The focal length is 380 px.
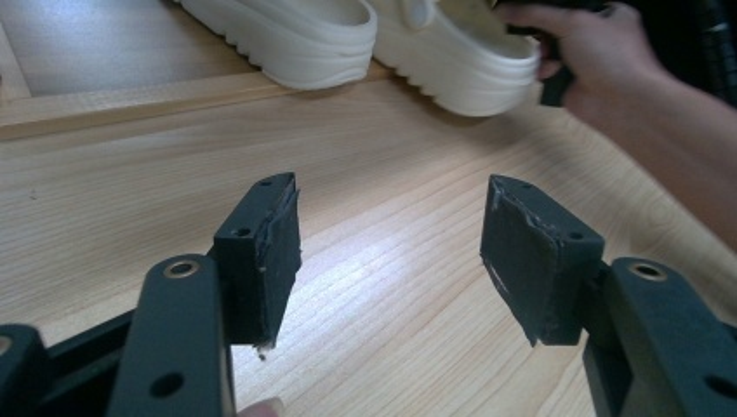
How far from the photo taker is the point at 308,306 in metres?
0.186

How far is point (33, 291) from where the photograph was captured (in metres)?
0.154

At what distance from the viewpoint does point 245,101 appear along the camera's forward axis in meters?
0.271

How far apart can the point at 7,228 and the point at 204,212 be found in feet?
0.265

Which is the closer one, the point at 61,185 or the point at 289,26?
the point at 61,185

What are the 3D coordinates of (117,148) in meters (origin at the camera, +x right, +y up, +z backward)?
(-0.142, 0.034, -0.211)

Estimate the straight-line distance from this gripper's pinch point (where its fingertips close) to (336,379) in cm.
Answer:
10.3

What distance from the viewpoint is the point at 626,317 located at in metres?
0.064

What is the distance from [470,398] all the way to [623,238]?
0.212 meters

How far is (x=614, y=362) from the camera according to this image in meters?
0.071

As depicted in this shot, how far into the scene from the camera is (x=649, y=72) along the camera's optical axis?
263 mm

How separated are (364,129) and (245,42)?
4.27 inches

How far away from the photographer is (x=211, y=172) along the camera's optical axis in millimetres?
221

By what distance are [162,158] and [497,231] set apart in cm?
19.3

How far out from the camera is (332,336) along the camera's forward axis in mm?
180

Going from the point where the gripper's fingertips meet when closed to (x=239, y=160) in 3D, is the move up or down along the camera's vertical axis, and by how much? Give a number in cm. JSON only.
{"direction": "up", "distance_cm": 2.5}

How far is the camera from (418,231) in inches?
9.47

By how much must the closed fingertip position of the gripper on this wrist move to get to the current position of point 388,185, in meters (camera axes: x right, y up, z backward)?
(0.009, 0.012, -0.152)

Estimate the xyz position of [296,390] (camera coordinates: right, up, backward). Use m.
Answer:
(-0.031, -0.077, -0.160)

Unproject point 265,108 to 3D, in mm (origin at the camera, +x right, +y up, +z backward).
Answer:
(-75, 72, -272)

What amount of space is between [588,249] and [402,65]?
0.280 metres

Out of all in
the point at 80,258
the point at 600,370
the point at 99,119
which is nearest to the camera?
the point at 600,370

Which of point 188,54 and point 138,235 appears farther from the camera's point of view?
point 188,54

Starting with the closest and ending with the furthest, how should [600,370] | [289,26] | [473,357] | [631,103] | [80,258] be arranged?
[600,370] < [80,258] < [473,357] < [289,26] < [631,103]

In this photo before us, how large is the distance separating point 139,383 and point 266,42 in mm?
258

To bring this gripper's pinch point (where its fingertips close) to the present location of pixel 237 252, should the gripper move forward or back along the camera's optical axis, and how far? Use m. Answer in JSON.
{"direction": "back", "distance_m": 0.030}
